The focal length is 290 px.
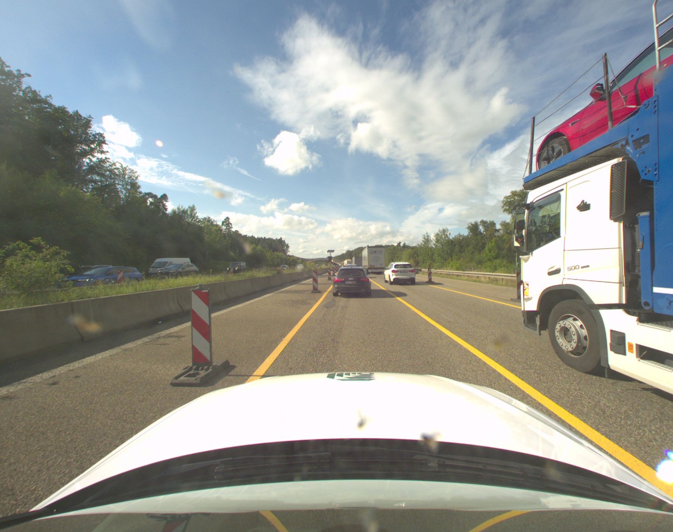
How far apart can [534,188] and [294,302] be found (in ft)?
29.7

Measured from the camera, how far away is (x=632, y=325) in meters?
3.01

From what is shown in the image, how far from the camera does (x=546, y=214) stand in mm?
4524

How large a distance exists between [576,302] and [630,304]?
870 millimetres

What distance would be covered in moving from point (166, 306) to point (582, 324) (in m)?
10.0

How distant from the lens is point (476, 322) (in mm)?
7262

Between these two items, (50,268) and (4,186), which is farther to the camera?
(4,186)

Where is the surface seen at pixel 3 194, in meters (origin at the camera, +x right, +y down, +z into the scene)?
(-25.79, -5.50, 23.43)

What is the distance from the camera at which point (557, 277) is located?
4.18 meters

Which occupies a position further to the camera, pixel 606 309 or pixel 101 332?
pixel 101 332

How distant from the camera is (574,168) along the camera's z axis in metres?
4.05

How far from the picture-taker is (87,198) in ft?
99.9

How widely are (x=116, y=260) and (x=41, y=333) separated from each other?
35.0 meters

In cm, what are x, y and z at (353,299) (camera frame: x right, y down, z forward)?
(75, 141, 1239)

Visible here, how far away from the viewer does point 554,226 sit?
4534 mm

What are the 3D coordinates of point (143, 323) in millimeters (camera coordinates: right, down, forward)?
(-5108, 1494, 7908)

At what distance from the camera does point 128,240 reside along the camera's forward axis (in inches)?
1484

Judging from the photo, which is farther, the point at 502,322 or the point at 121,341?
the point at 502,322

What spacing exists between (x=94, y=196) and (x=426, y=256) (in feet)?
226

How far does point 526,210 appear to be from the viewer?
4660mm

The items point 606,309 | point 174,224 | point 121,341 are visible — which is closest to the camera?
point 606,309

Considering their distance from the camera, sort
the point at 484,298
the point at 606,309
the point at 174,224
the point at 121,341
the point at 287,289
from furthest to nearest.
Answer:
the point at 174,224
the point at 287,289
the point at 484,298
the point at 121,341
the point at 606,309

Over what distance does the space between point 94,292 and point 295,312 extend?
17.0 feet
